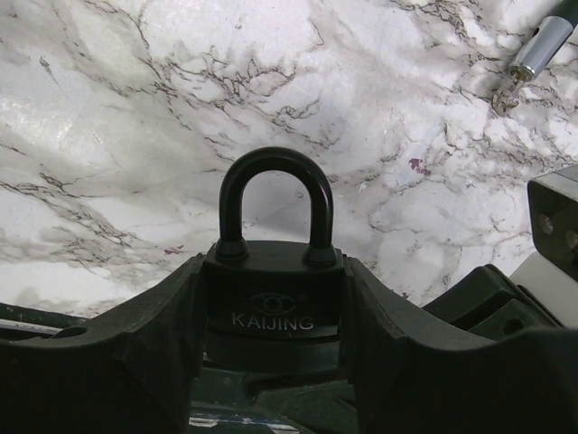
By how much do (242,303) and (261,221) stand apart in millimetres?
149

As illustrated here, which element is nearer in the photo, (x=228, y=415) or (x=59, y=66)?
(x=59, y=66)

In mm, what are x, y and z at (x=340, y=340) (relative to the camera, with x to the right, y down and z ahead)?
(18, 45, 133)

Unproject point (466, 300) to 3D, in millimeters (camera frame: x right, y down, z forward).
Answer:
(80, 36, 161)

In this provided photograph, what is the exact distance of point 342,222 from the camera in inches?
11.49

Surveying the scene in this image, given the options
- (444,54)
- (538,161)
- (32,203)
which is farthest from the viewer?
(538,161)

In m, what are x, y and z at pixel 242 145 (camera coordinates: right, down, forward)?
(-0.034, -0.052, 0.243)

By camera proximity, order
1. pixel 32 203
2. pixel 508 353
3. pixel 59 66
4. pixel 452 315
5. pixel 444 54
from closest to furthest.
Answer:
pixel 508 353, pixel 452 315, pixel 59 66, pixel 32 203, pixel 444 54

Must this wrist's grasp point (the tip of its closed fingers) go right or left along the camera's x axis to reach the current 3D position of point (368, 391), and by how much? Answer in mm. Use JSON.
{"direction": "right", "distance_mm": 27}

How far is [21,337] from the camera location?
267mm

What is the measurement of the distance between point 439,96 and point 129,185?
233 millimetres

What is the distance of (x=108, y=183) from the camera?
0.232m

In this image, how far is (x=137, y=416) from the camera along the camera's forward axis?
0.075m

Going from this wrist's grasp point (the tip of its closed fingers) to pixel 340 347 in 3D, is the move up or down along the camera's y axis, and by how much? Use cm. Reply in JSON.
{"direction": "down", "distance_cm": 2.9}

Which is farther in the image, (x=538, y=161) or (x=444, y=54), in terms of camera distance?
(x=538, y=161)

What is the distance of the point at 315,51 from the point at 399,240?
0.568 ft

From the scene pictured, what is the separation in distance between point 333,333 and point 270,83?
0.167 m

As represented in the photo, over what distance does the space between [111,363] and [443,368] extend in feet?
0.183

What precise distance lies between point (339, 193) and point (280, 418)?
0.168 metres

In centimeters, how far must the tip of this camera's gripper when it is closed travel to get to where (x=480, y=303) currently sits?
9.1

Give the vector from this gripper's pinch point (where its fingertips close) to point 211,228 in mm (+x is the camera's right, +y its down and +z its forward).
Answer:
(-53, -14, 115)

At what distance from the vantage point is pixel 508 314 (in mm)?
142

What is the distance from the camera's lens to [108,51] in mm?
200

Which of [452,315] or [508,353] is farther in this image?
[452,315]

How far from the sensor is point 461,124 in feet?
0.922

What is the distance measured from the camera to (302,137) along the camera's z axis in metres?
0.252

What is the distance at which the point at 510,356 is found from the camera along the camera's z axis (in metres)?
0.039
